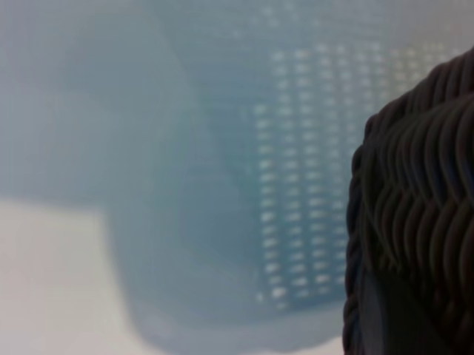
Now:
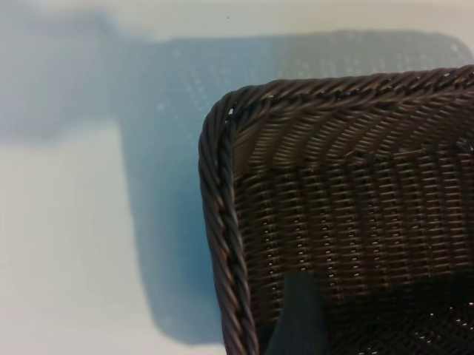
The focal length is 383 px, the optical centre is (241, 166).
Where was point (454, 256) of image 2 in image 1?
out of view
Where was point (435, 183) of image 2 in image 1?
out of view
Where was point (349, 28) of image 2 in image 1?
out of view
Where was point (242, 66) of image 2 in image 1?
out of view
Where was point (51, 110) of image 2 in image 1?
out of view
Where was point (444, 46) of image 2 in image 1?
out of view
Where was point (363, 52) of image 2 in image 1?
out of view
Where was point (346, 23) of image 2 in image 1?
out of view
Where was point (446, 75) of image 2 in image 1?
out of view
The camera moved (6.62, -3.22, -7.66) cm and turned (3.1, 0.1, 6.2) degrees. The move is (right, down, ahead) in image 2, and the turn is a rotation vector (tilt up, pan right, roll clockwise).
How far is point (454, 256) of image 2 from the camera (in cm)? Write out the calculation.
In image 1: out of view, so can't triangulate
Estimated depth ~ 25.2 cm
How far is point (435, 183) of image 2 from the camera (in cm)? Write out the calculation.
In image 1: out of view, so can't triangulate
Estimated depth ~ 24.9 cm
